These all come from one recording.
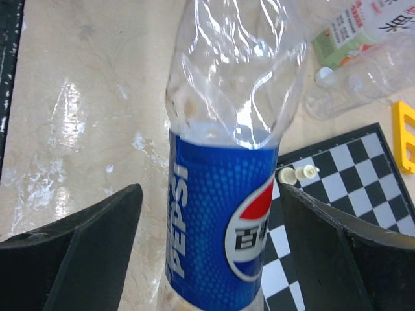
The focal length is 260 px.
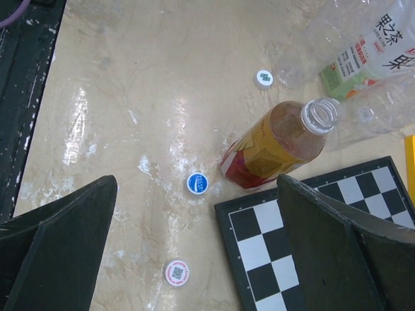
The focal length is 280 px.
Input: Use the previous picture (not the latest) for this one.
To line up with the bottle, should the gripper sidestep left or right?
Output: right
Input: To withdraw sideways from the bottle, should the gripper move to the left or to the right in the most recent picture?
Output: left
